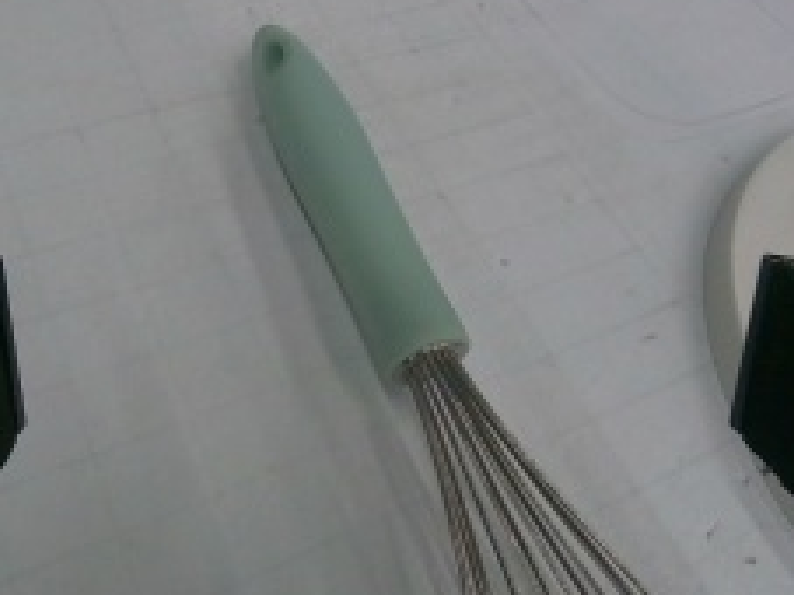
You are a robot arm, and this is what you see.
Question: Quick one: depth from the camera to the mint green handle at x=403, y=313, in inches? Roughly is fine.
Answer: Around 7 inches.

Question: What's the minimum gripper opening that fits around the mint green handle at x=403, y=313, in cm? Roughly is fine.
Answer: Around 2 centimetres.

